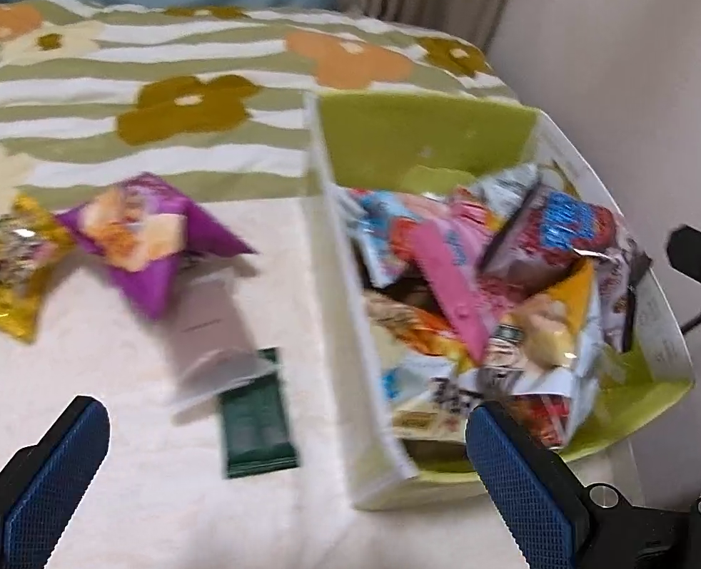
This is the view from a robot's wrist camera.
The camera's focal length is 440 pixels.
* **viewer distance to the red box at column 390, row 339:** not found
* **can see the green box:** yes
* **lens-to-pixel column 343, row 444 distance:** 0.301 m
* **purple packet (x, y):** column 140, row 243
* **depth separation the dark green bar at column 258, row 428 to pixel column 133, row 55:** 0.509 m
